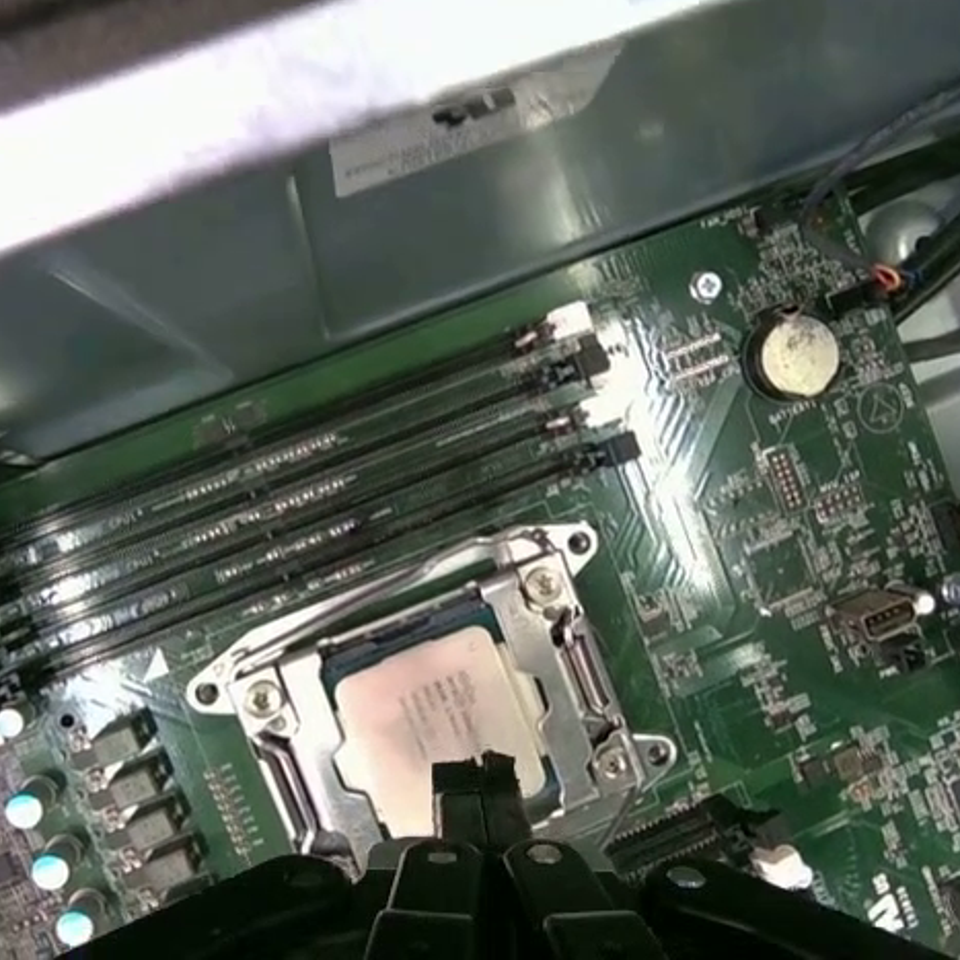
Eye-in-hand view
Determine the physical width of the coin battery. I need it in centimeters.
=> Roughly 2.3 centimeters.
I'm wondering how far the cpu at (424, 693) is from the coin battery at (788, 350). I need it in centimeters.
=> Roughly 11.8 centimeters.
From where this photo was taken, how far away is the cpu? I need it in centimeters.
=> Roughly 18.6 centimeters.
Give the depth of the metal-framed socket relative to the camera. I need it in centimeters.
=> Roughly 18.5 centimeters.
